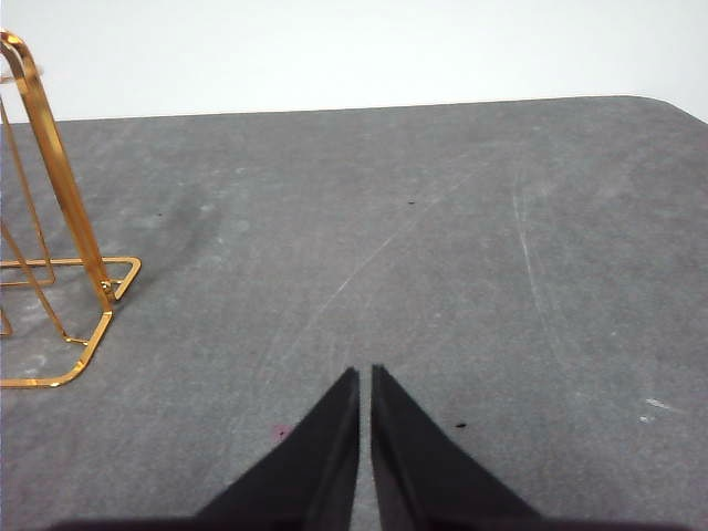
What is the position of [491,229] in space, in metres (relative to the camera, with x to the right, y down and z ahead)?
(0.107, -0.028, 0.414)

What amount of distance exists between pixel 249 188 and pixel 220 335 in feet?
0.706

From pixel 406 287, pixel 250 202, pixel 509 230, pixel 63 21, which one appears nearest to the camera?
pixel 406 287

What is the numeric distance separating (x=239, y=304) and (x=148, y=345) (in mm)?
61

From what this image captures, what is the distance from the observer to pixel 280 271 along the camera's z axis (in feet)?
1.214

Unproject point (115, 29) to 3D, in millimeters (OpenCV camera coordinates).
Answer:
(-310, -295, 629)

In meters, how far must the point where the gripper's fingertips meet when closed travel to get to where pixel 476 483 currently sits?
0.052

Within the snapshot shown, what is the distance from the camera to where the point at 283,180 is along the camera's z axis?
50.5cm

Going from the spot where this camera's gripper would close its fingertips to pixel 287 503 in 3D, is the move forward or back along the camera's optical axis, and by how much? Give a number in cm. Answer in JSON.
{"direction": "back", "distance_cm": 5.4}

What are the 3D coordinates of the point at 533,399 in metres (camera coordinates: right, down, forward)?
(0.091, 0.072, 0.265)

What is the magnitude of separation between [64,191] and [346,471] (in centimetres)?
26.8

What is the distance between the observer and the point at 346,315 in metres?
0.326

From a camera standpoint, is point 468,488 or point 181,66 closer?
point 468,488

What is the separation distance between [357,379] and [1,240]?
434 mm

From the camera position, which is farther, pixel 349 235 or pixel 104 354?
pixel 349 235

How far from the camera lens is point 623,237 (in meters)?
0.398

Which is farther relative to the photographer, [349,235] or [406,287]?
[349,235]

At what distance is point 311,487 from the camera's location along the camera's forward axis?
0.240 feet

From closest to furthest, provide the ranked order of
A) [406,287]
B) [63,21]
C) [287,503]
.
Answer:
[287,503] < [406,287] < [63,21]

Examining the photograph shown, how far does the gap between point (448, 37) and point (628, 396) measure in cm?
53.8

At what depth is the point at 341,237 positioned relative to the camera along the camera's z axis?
1.342 ft

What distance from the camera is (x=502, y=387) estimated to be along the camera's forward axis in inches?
10.75

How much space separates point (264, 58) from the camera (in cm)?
65.8

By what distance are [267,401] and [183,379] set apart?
5.3 cm

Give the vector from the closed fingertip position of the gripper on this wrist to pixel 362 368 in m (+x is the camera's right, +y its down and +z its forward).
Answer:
(-0.001, 0.031, 0.164)

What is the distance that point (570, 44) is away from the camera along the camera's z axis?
0.672 metres

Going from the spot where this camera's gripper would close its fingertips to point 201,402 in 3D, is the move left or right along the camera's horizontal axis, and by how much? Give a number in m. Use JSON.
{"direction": "left", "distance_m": 0.088}
